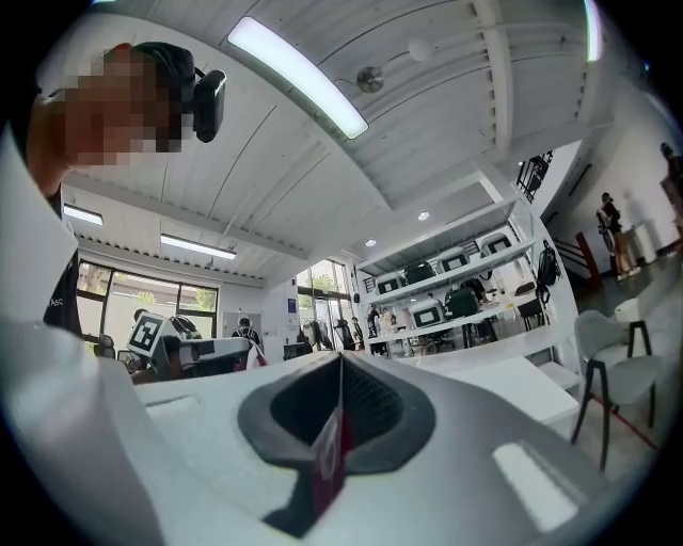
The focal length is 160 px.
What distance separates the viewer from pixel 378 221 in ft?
8.12

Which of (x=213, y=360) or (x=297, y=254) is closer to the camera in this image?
(x=213, y=360)

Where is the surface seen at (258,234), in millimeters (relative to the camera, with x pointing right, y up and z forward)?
(-1427, 667, 2547)

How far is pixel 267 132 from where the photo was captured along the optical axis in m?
1.16

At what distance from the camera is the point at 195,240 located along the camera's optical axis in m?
2.25

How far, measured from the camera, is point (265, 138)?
1206 millimetres

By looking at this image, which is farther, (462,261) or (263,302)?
(263,302)

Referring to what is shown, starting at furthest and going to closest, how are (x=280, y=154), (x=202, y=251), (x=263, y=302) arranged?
(x=263, y=302) > (x=202, y=251) > (x=280, y=154)

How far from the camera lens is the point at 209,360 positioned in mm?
167

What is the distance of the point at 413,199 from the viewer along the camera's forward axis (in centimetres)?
211.1

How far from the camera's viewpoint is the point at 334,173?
177.3 centimetres

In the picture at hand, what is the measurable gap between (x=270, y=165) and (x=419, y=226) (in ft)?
21.60

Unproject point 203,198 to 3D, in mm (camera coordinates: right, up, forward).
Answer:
(-1807, 966, 1605)

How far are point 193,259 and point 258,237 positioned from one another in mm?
1811

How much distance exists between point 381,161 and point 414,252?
3.848 ft

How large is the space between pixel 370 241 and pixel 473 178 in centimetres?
539.8

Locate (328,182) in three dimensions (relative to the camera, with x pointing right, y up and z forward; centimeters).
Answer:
(-17.6, 114.9, 189.3)

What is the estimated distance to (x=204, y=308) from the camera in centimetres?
313.8

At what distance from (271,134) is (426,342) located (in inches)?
146.04

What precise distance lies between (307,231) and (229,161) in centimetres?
164.1

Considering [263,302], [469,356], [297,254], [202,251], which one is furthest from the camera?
[263,302]

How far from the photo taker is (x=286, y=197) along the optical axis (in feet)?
6.51

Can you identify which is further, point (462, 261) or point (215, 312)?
point (215, 312)
